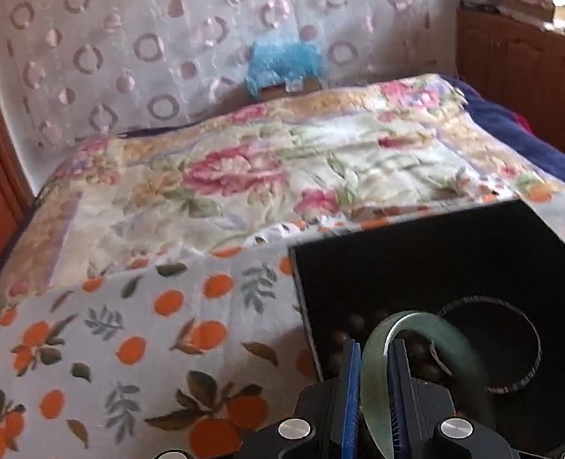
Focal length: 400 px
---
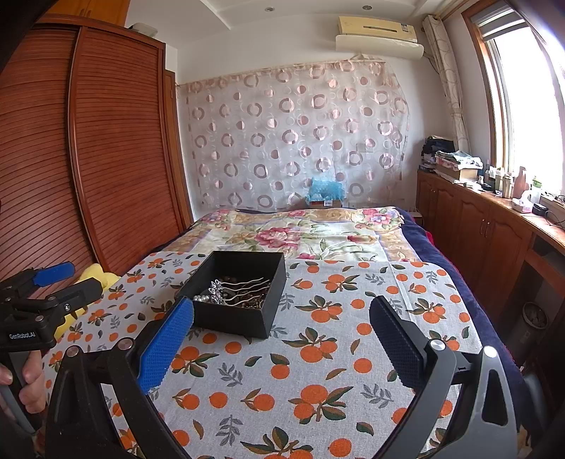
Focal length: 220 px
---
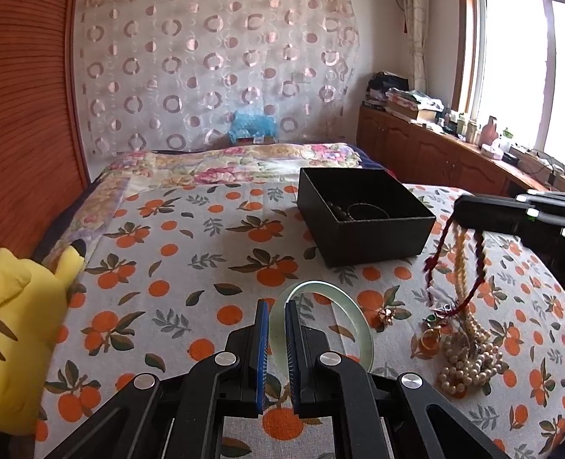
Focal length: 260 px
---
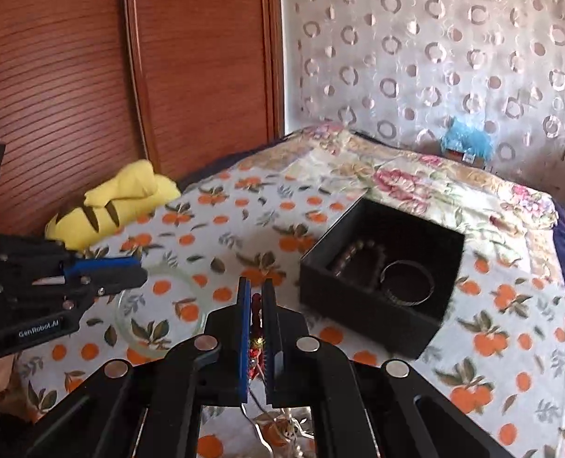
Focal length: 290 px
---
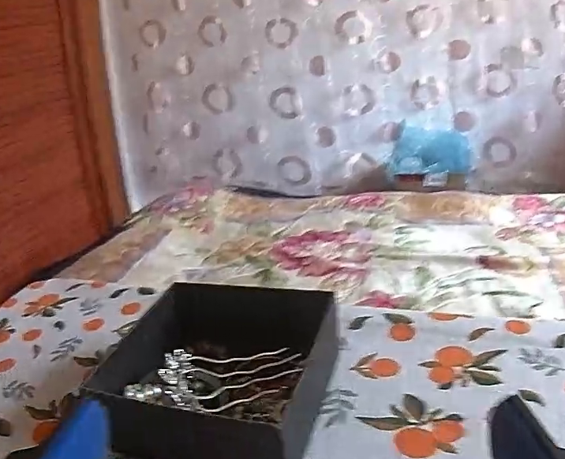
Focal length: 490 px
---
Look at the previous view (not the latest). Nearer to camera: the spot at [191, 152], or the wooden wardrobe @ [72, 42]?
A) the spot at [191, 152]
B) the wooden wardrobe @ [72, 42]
B

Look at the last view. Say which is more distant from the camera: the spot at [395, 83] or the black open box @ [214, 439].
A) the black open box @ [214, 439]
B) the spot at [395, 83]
B

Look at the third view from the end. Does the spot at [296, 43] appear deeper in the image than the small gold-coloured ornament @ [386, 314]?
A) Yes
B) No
A

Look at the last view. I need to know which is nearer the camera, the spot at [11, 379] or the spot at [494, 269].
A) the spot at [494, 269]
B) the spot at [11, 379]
B

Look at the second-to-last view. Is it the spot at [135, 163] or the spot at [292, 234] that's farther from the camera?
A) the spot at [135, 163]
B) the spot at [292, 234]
A

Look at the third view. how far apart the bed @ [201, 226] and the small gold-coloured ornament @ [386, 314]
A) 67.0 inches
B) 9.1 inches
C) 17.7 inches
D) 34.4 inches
B

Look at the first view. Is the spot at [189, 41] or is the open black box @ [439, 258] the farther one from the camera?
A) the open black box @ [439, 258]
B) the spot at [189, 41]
B

